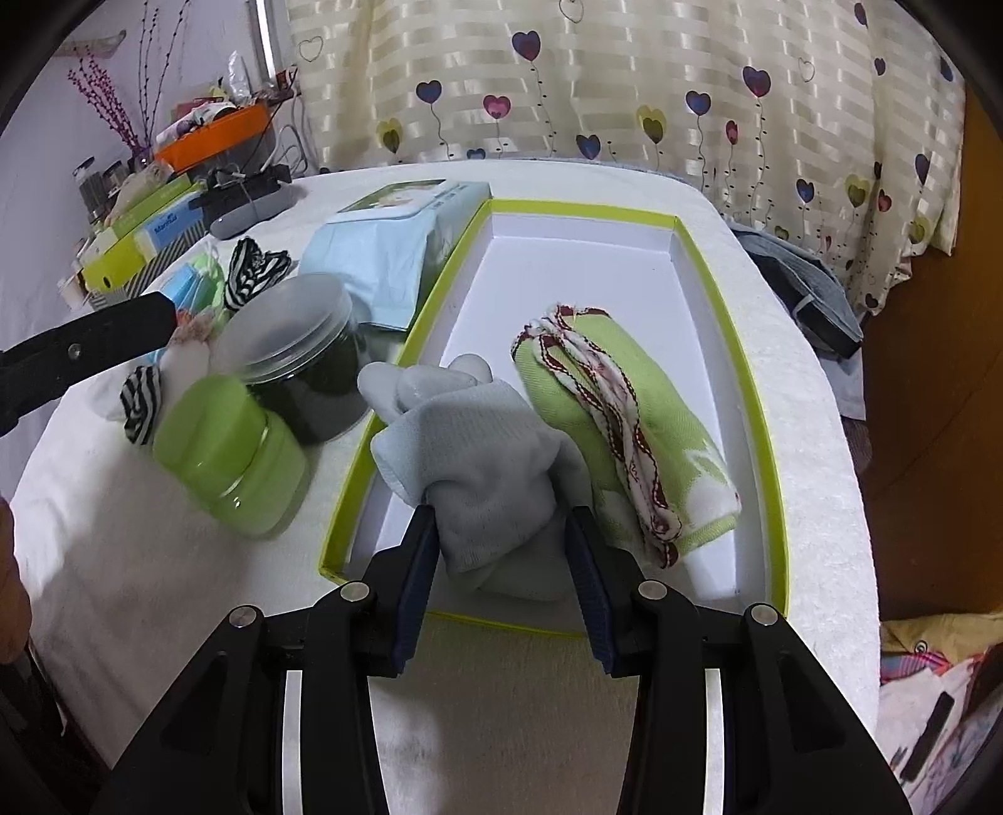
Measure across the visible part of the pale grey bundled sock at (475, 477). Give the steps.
Actual span: about 4.3 cm
Opposite edges: (432, 507), (552, 426)
Apparent span = sqrt((552 - 432)^2 + (507 - 426)^2) = 145 px
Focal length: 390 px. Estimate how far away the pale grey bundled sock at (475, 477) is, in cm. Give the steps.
Depth = focal length * actual span / apparent span = 390 * 4.3 / 145 = 11.6 cm
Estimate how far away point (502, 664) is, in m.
0.11
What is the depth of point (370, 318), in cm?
18.5
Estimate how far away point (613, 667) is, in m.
0.06
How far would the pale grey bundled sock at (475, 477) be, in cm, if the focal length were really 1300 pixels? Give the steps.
Depth = focal length * actual span / apparent span = 1300 * 4.3 / 145 = 38.6 cm
